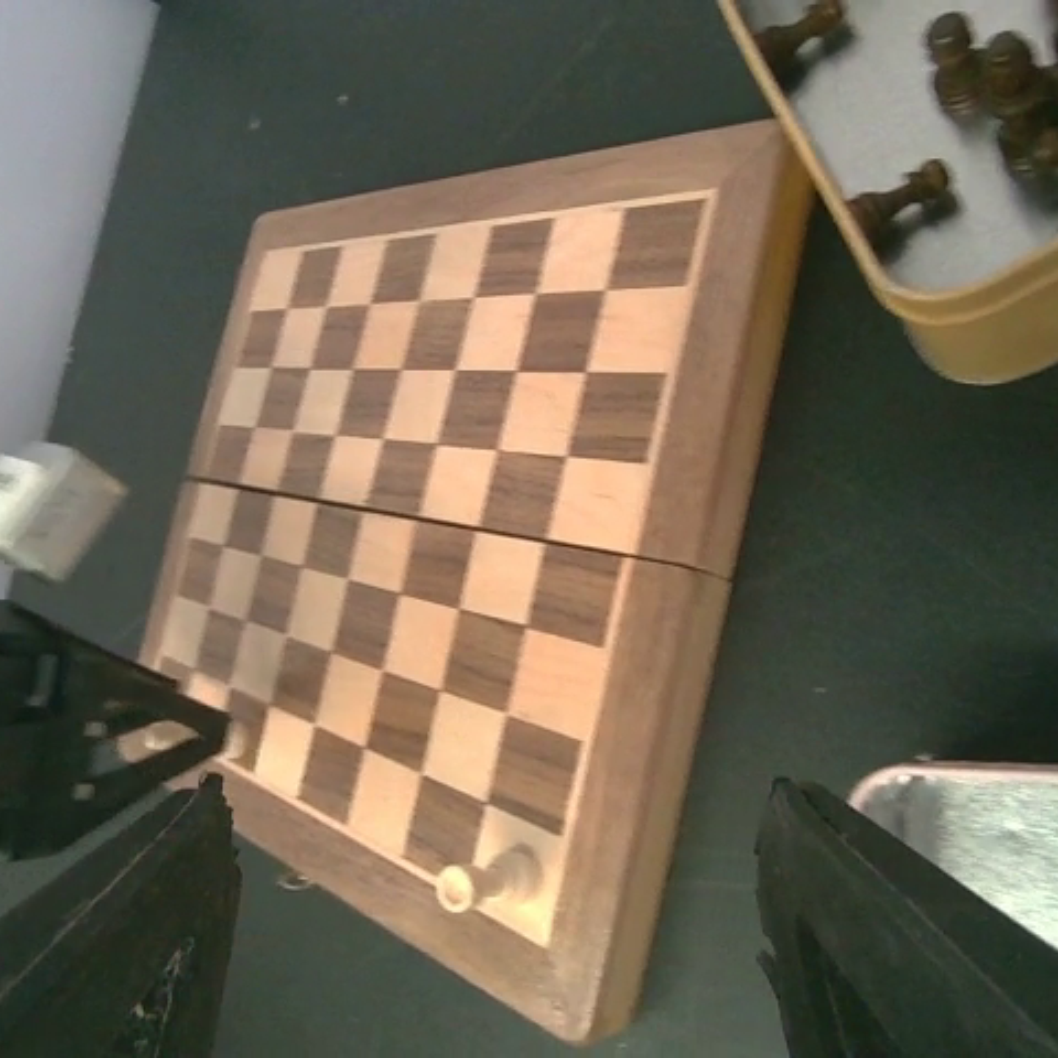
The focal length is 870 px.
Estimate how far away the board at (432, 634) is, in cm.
32.1
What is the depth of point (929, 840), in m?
0.219
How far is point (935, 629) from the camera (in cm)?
23.0
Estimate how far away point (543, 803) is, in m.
0.268
